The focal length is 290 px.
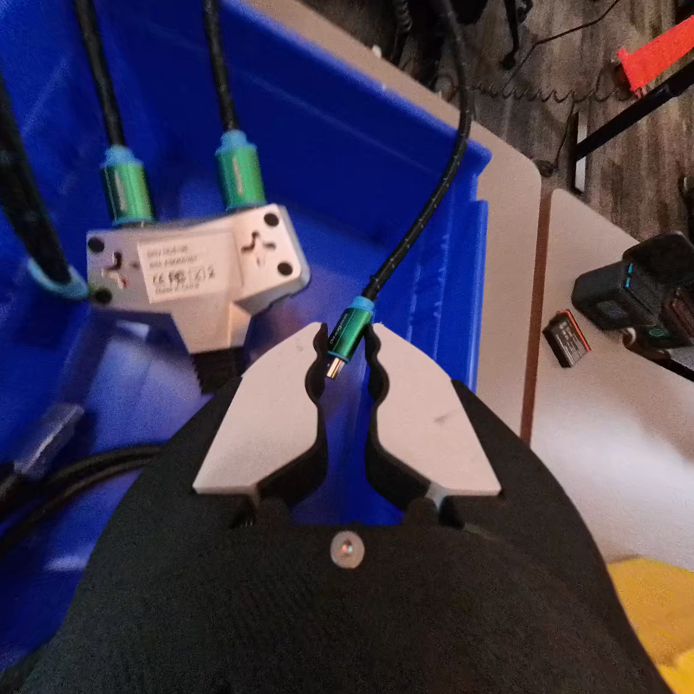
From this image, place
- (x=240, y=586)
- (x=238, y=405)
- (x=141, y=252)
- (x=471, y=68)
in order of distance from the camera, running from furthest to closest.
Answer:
(x=471, y=68), (x=141, y=252), (x=238, y=405), (x=240, y=586)

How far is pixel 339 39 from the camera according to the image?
278 mm

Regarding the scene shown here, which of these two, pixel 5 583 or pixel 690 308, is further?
pixel 690 308

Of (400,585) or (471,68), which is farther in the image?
(471,68)

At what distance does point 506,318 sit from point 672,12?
470.0 centimetres

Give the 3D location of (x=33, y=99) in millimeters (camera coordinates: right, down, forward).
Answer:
(-118, -94, 110)

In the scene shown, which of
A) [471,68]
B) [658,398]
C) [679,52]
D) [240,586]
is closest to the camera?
[240,586]

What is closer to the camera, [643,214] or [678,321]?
[678,321]

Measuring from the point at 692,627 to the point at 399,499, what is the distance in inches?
13.11

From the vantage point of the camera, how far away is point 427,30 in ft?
4.311

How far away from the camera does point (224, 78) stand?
4.89 inches

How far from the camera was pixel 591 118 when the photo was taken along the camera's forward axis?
185.0cm

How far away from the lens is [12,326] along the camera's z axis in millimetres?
125

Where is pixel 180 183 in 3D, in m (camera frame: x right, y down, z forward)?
(-0.117, -0.115, 0.205)

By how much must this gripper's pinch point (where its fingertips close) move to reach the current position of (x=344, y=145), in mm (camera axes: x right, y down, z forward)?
(-2, -116, 34)

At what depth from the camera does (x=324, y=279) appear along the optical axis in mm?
233

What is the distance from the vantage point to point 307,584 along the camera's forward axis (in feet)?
0.150

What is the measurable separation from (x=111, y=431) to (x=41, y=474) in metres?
0.035

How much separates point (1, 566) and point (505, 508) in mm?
227

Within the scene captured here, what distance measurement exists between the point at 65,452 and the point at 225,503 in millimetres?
165

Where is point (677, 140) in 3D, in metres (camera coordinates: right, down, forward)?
(2.590, -1.617, 2.279)

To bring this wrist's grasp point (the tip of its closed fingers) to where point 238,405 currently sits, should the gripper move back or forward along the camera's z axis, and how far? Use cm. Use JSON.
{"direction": "back", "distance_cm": 6.1}

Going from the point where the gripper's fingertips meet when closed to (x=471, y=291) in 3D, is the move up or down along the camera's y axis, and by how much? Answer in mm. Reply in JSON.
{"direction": "up", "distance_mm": 22}

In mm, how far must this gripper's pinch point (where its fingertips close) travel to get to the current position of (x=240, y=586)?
110

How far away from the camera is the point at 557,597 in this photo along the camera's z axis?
0.147 feet

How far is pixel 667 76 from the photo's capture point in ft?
7.617

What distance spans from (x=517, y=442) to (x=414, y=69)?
1820 millimetres
